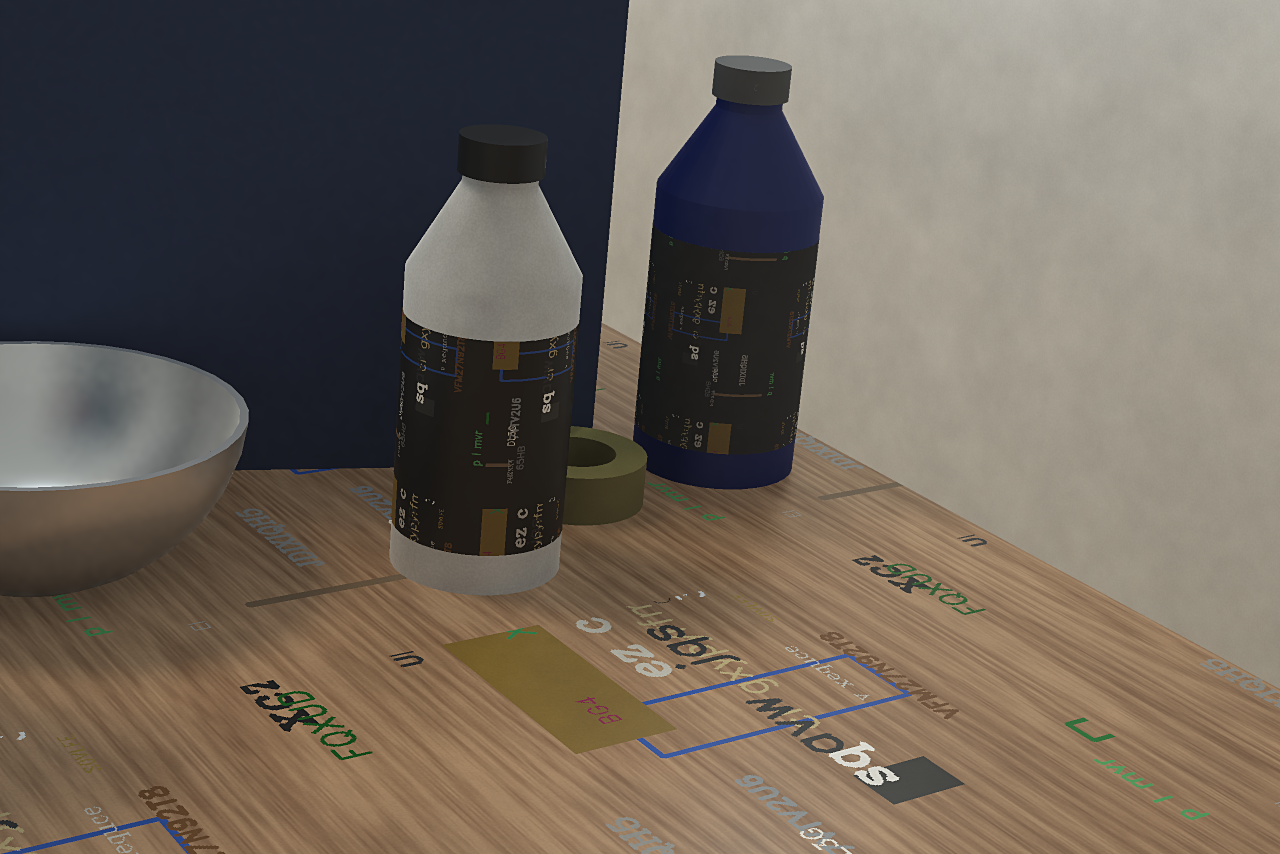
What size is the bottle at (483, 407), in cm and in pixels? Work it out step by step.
Physical size ≈ 16.2 cm
Endpoints: (469, 594), (505, 125)
Apparent size = sqrt((505 - 469)^2 + (594 - 125)^2) = 470 px
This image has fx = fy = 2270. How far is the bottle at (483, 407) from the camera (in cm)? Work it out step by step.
Distance = focal length * physical size / apparent size = 2270 * 16.2 / 470 = 78.2 cm
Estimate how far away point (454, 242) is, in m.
0.76
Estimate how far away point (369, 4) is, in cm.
82.9
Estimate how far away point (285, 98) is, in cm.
83.3
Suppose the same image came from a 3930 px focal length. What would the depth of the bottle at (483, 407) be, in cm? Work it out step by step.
Distance = focal length * physical size / apparent size = 3930 * 16.2 / 470 = 135.5 cm
